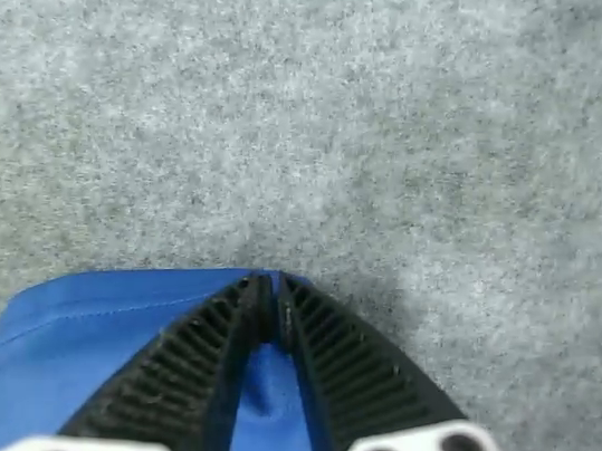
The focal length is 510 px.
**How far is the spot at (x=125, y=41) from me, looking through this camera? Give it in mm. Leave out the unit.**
145

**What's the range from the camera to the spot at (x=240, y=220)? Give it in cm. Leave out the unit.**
15.5

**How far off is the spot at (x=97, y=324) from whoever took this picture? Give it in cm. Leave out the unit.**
14.2

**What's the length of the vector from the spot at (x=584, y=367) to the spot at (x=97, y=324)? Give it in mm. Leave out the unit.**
145

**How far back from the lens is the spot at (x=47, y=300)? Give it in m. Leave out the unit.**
0.149

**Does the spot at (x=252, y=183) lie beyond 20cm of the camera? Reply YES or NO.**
NO

